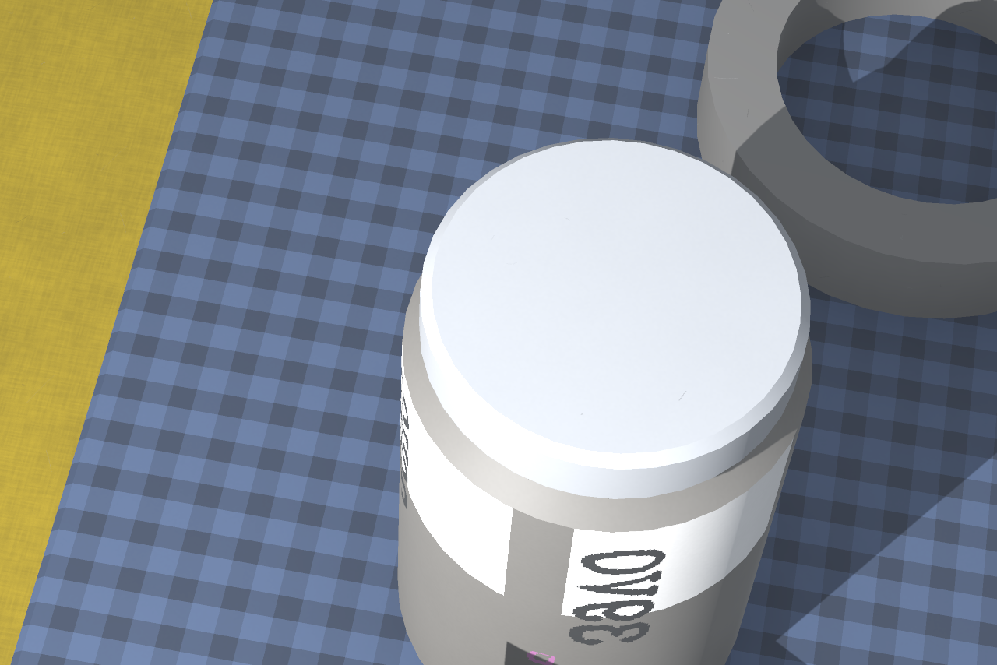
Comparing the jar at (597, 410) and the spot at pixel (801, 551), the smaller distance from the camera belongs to the jar at (597, 410).
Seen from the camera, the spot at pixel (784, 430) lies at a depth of 449 millimetres.
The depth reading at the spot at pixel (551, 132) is 615 millimetres.
